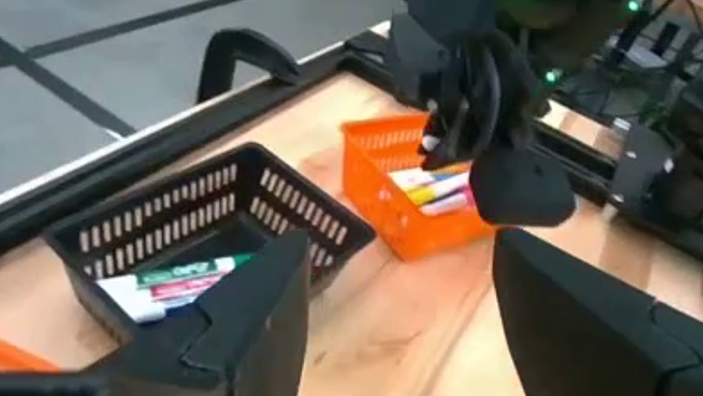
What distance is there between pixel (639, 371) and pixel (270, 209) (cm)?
I'd say 35.3 centimetres.
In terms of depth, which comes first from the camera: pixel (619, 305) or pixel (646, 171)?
Pixel (619, 305) is closer.
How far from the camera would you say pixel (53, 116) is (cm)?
Pixel (53, 116) sits about 176.9 centimetres away.
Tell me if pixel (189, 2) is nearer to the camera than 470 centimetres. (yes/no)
yes
